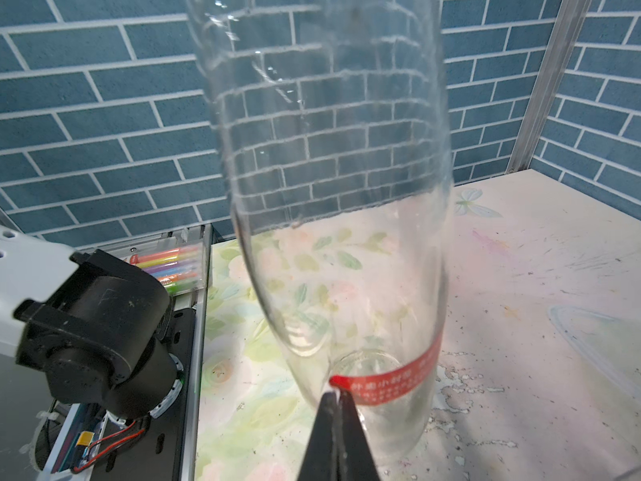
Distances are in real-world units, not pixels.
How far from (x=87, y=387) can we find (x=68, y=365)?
2.6 centimetres

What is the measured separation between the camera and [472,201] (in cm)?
53.4

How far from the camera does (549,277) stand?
373 mm

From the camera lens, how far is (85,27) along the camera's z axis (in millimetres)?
361

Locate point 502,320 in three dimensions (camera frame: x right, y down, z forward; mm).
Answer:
(229, 93, 326)

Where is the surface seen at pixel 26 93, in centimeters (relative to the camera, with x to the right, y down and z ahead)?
(-38.9, -18.2, 38.0)

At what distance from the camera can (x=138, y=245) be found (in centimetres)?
49.1

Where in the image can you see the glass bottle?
(337, 166)

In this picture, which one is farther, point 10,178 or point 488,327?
point 10,178

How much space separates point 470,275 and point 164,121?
51.1 centimetres

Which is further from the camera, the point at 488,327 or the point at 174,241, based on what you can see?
the point at 174,241

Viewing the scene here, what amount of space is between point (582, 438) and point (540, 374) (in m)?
0.057

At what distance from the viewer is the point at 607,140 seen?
499 mm

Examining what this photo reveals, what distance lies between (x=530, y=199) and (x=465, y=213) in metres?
0.149

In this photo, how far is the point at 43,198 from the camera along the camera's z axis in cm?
44.7

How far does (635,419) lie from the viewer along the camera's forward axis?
0.234 metres

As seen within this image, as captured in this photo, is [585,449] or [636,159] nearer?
[585,449]

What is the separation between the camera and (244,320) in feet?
1.179
